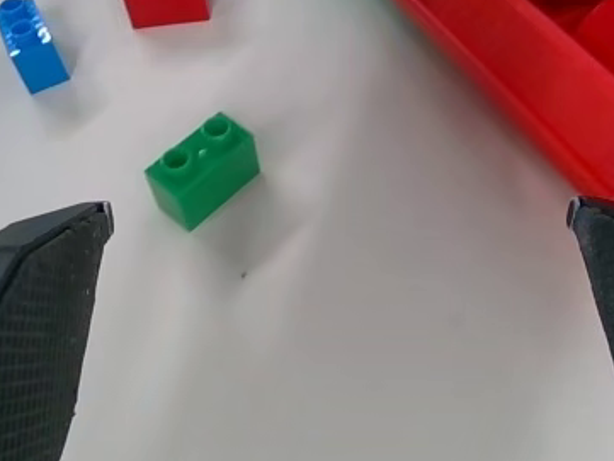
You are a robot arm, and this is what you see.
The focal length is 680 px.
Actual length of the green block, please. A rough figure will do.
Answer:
4 cm
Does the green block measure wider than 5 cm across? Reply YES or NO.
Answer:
NO
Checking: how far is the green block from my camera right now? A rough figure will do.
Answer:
20 cm
